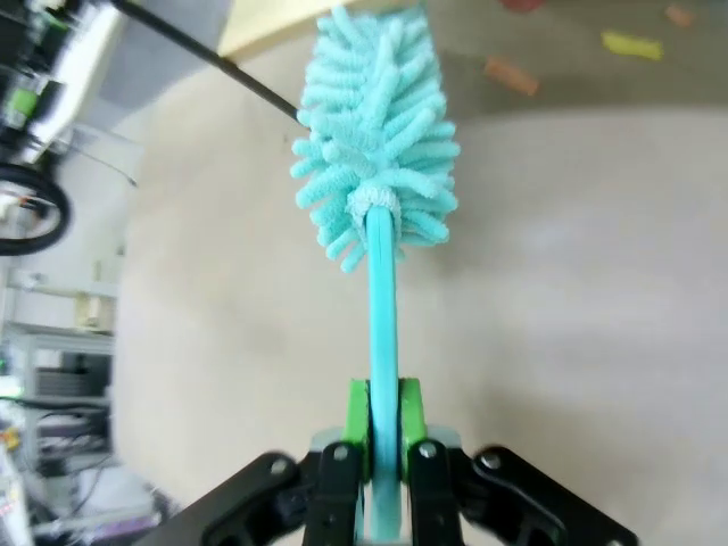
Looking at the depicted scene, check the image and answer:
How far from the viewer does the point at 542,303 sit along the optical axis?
0.260 meters

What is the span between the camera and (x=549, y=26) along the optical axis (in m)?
0.270

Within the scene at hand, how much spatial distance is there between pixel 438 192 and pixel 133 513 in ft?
7.874

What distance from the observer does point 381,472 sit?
11.4 cm

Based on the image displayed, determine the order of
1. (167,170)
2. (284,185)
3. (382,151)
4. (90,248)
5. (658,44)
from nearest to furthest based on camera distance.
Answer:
1. (382,151)
2. (658,44)
3. (284,185)
4. (167,170)
5. (90,248)

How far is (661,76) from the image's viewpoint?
0.213 meters

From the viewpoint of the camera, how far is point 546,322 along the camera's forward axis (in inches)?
10.09

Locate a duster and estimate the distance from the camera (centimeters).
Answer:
[381, 137], 15.3 centimeters

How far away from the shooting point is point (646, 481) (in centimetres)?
19.5

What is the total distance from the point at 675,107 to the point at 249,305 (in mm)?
433

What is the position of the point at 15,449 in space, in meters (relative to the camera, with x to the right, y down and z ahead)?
(-1.402, 0.692, 1.215)

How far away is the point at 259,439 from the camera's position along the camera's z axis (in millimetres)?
402

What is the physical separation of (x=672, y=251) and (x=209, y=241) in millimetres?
482

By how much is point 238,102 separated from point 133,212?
1.012 ft

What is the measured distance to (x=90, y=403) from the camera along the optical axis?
1.836 metres

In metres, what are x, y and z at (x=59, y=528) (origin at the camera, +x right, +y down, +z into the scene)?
(-1.432, 1.200, 1.408)

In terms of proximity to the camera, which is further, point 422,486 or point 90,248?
point 90,248

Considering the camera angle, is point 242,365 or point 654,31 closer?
point 654,31
